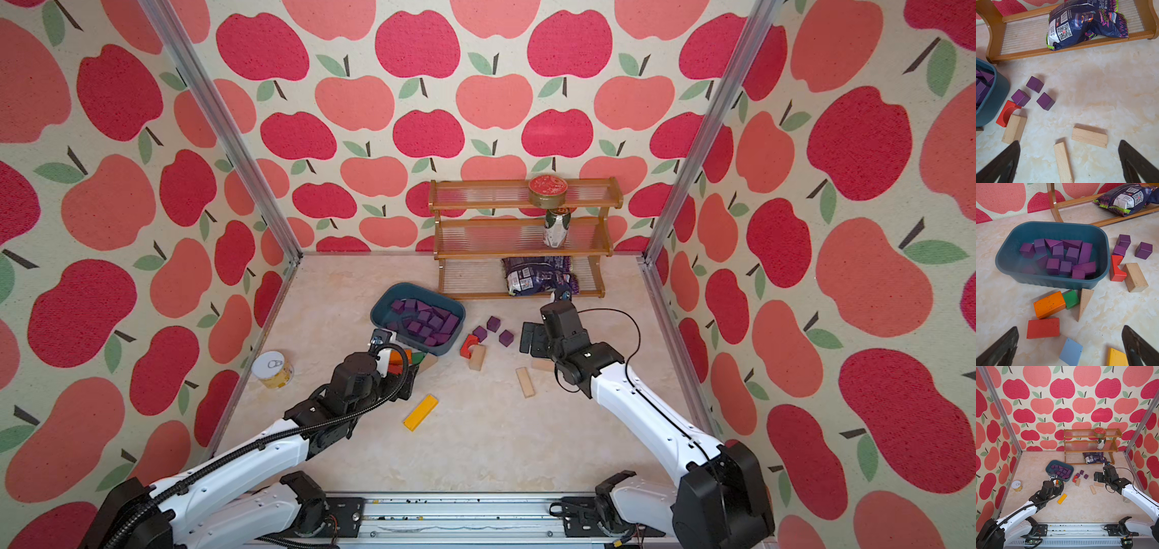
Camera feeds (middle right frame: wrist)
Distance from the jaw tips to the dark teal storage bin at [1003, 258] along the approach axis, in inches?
roughly 6.3 in
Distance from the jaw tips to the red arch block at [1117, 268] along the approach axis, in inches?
roughly 6.2 in
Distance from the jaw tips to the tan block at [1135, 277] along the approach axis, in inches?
roughly 5.3 in
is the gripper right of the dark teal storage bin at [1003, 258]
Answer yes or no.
yes
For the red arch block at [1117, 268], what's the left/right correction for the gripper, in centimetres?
right: 11.4 cm
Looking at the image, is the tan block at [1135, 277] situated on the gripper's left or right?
right
